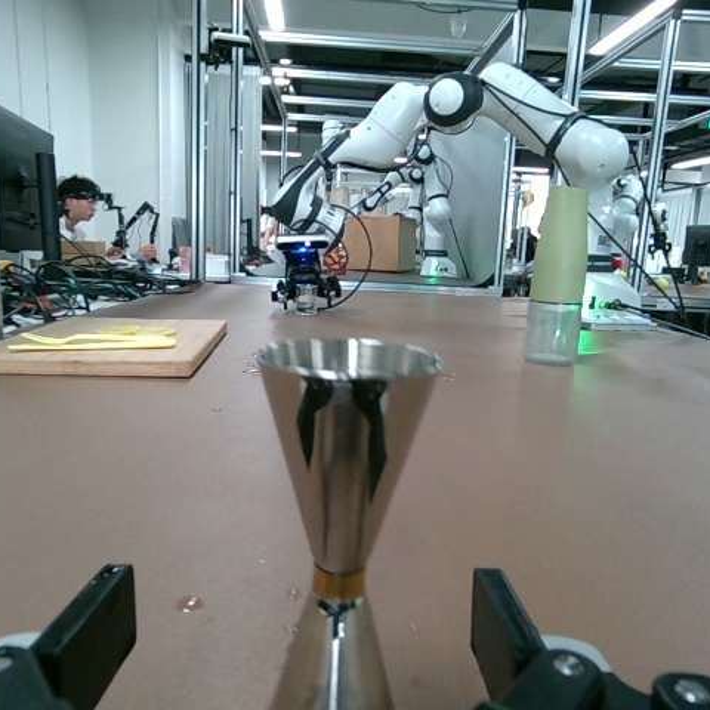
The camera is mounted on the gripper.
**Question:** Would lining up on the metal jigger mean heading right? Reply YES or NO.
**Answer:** YES.

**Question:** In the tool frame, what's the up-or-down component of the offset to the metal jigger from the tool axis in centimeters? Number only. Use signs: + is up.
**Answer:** +5.7

